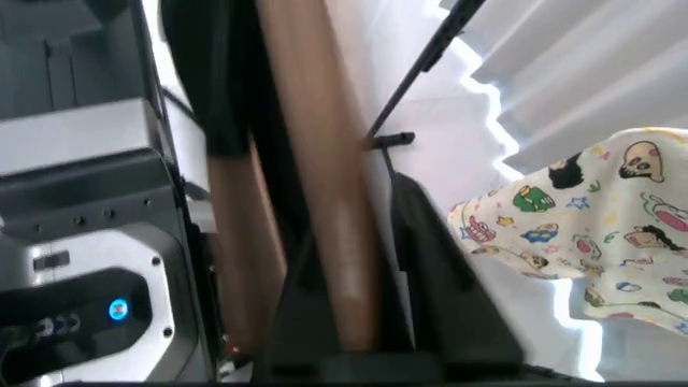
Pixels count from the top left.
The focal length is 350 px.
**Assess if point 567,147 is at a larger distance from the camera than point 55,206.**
Yes

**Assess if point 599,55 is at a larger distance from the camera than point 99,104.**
Yes

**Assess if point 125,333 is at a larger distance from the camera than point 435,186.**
No

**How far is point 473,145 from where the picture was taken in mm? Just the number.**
1367

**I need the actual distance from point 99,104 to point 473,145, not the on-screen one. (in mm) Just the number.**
1288

